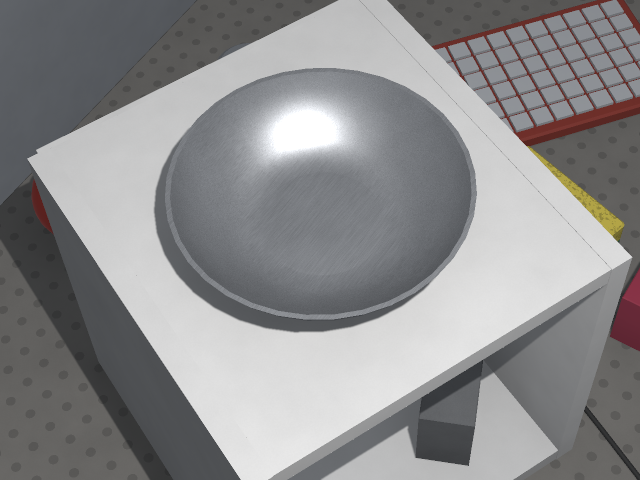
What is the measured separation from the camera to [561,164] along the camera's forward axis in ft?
3.675

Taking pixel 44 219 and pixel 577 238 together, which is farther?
pixel 44 219

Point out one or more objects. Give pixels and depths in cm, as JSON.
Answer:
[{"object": "bowl", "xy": [320, 194], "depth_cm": 78.1}]

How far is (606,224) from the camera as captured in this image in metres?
1.050

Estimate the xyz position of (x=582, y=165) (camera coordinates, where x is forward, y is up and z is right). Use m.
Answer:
(1.119, 0.064, 0.227)

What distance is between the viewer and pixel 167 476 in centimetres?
96.8

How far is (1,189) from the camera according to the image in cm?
138.8

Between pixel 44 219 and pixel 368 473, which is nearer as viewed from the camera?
pixel 368 473

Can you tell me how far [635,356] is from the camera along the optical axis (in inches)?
39.90

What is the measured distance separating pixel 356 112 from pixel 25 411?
1.272 feet

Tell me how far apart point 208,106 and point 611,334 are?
39.1 centimetres

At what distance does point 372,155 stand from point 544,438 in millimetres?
294

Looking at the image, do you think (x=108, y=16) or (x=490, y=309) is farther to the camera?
(x=108, y=16)

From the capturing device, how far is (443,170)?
2.503 feet

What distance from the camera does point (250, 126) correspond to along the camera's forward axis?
0.788 metres

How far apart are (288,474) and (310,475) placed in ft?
0.849

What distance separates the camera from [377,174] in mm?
787

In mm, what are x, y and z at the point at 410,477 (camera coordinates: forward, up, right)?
(946, -173, 66)
